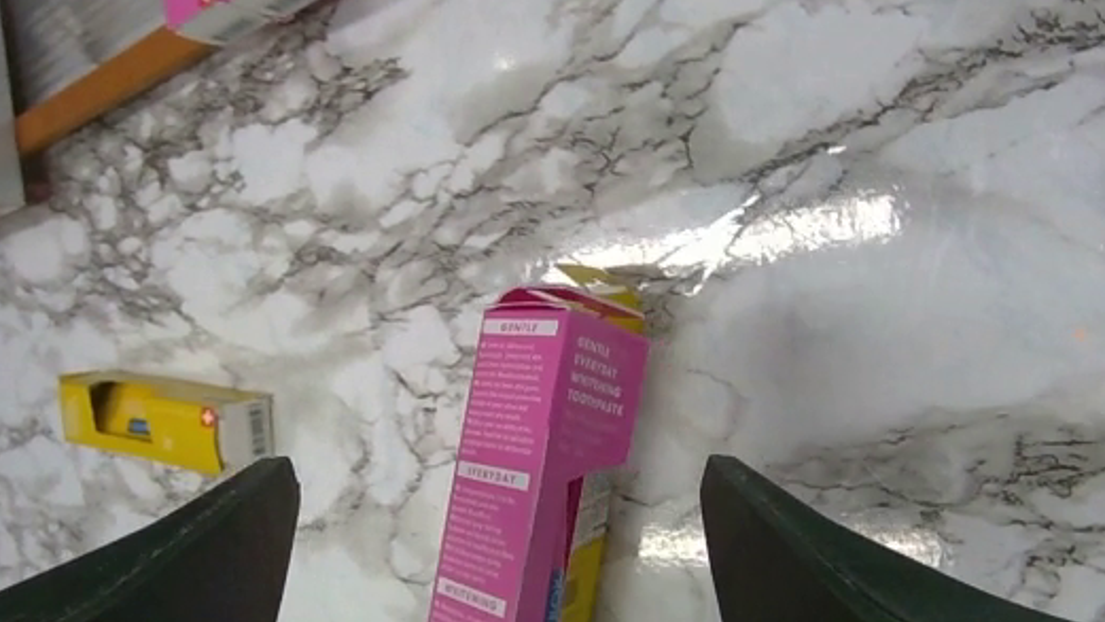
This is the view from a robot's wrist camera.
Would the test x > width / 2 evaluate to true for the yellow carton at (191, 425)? no
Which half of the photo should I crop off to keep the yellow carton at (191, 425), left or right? right
